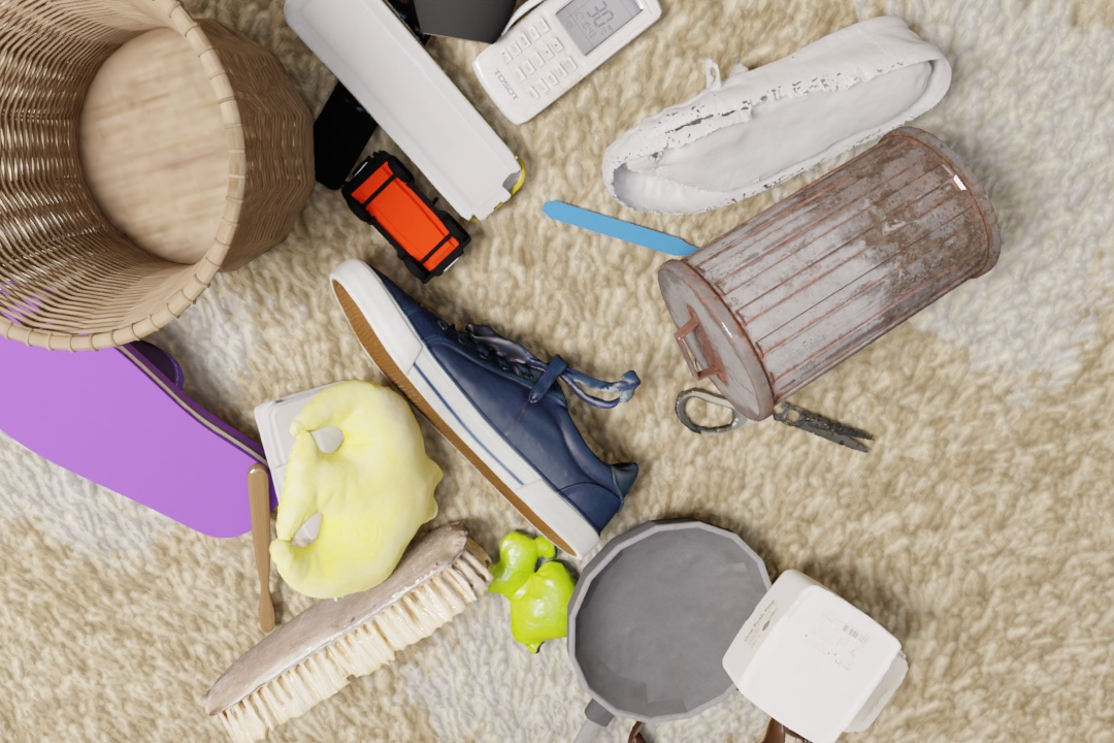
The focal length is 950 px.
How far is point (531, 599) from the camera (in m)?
0.776
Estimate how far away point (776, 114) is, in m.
0.645
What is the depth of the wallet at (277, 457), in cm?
75.2
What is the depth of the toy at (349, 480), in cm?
72.3
